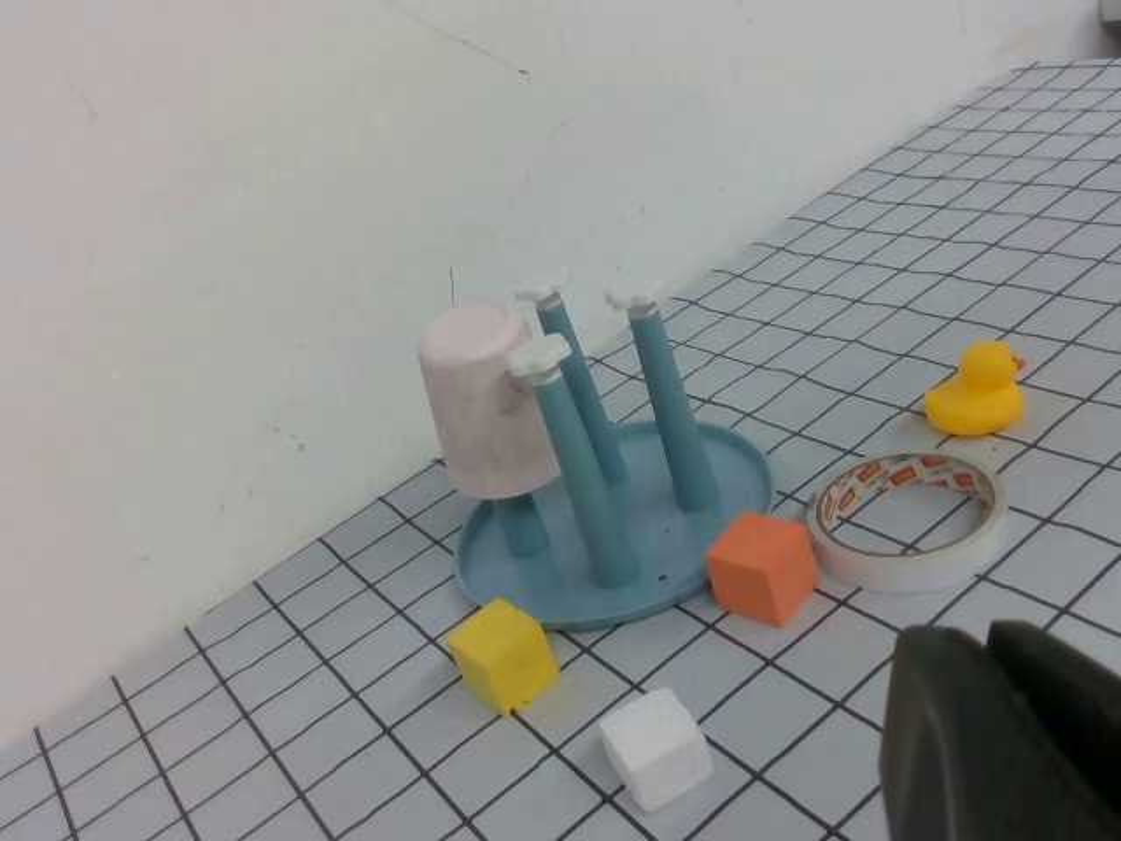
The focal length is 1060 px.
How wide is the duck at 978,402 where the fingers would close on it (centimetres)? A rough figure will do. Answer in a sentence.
The width across the duck at 978,402 works out to 5 cm.
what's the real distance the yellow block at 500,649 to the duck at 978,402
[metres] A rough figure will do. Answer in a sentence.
Measured in 3D, the distance from the yellow block at 500,649 to the duck at 978,402 is 0.29 m.
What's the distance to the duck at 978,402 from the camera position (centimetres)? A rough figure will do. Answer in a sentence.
The duck at 978,402 sits 58 cm from the camera.
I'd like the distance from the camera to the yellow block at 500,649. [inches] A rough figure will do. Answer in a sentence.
From the viewpoint of this photo, the yellow block at 500,649 is 19 in away.
